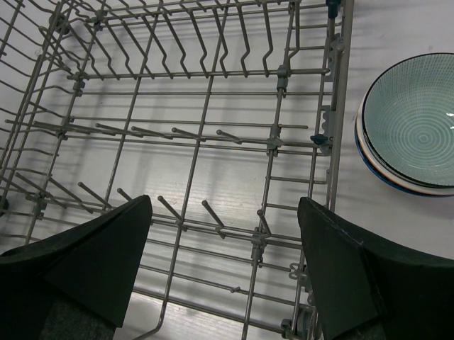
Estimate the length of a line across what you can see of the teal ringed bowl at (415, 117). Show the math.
Real size: about 10.9 cm
Opposite edges: (404, 59), (404, 191)
Apparent size = 191 - 59 = 132 px
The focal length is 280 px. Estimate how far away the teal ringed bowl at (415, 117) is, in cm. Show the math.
Distance from the camera = focal length * real size / apparent size = 280 * 10.9 / 132 = 23.1 cm
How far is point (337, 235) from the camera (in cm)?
9.2
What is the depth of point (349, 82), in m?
0.327
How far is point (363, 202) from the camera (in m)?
0.285
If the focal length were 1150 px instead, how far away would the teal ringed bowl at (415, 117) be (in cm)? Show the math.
Distance from the camera = focal length * real size / apparent size = 1150 * 10.9 / 132 = 95.0 cm
